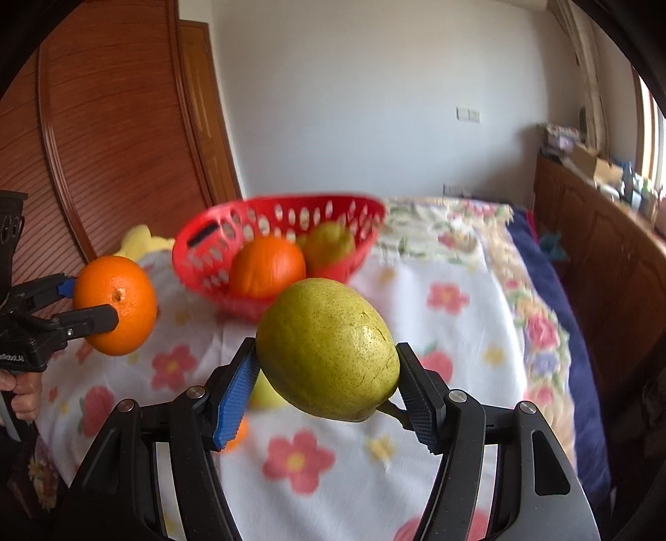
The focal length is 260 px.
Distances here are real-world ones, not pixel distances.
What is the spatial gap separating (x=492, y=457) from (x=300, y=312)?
0.195 m

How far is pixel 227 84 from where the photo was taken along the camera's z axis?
1614 millimetres

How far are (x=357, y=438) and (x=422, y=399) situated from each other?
0.441 feet

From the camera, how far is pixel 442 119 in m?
1.417

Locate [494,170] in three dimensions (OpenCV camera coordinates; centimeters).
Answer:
(123.8, -77.7, 149.3)

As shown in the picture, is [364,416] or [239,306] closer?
[364,416]

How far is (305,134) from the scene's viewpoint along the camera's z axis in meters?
1.796

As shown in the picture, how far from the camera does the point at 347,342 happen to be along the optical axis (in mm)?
87

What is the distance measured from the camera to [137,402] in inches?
7.89

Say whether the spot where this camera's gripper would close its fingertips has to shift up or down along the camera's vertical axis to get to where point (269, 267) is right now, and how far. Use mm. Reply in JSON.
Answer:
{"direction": "up", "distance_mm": 44}

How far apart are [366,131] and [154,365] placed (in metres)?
1.898

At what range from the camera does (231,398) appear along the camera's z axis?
3.01 inches

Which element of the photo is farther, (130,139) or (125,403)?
(130,139)

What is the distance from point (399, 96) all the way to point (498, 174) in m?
0.924

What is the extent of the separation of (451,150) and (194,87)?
2014 millimetres

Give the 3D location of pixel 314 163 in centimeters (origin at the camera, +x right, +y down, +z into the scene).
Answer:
(-10.5, -90.5, 193.9)

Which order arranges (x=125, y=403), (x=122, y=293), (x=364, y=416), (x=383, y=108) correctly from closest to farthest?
(x=125, y=403) < (x=364, y=416) < (x=122, y=293) < (x=383, y=108)

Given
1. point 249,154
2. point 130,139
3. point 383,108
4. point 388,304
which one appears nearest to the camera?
point 388,304

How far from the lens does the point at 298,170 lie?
201.6 cm

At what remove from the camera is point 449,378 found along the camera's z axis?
20.3 centimetres

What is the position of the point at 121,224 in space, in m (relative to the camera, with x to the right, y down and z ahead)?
(-0.787, -0.192, 0.732)

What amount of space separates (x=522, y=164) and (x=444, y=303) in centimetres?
190.0

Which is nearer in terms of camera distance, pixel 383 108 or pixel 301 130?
pixel 383 108

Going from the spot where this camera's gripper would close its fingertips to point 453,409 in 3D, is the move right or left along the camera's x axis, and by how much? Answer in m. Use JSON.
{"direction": "right", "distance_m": 0.038}

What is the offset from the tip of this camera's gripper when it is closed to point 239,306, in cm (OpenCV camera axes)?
(-7.7, -0.9, 8.3)

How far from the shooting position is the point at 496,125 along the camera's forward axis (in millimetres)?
1281

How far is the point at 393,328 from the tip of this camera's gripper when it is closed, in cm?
14.9
